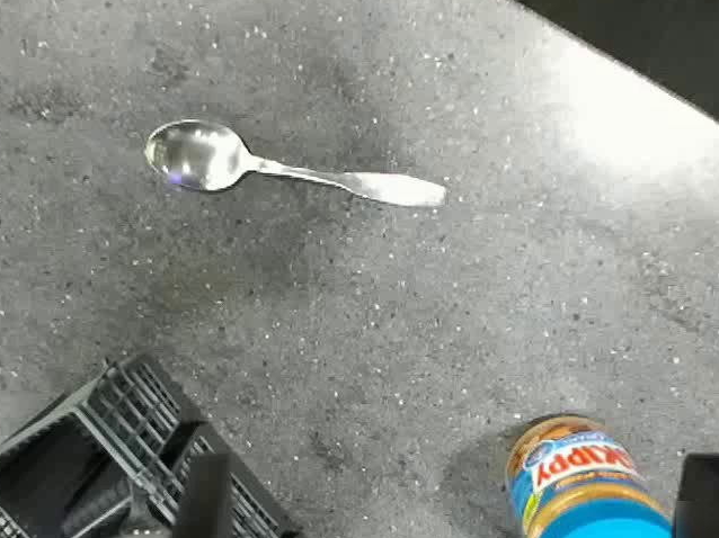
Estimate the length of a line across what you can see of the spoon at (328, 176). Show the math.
True size ≈ 17.6 cm
Edge pixels: (145, 146), (444, 196)
Apparent size = sqrt((444 - 145)^2 + (196 - 146)^2) = 303 px
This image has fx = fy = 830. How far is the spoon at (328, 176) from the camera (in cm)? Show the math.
Distance = focal length * true size / apparent size = 830 * 17.6 / 303 = 48.2 cm
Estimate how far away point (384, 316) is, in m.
0.506
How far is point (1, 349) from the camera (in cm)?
54.4
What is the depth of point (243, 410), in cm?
54.0
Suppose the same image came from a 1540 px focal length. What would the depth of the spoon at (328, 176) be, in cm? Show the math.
Distance = focal length * true size / apparent size = 1540 * 17.6 / 303 = 89.5 cm
